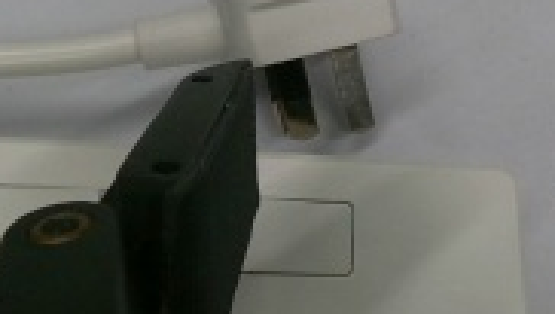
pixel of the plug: (309, 16)
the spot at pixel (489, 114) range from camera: 15.6 centimetres.
